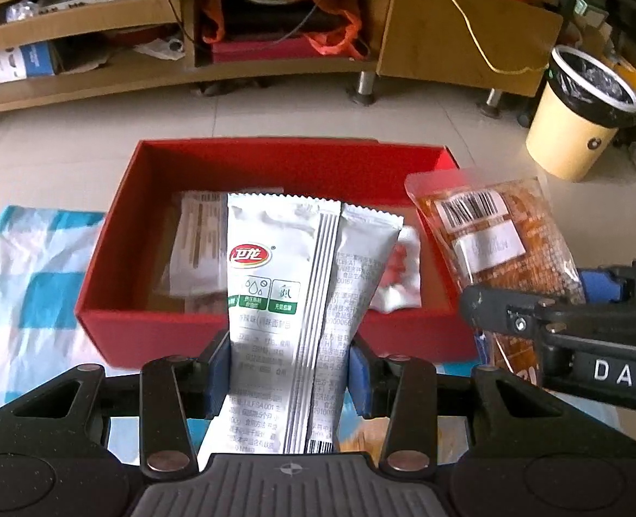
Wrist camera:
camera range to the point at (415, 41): 76 cm
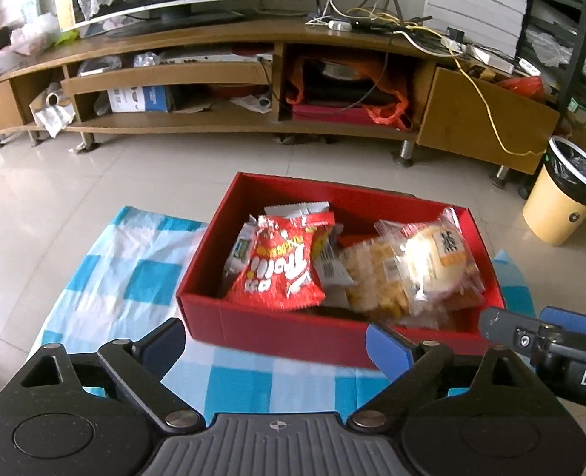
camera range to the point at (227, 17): 80 cm
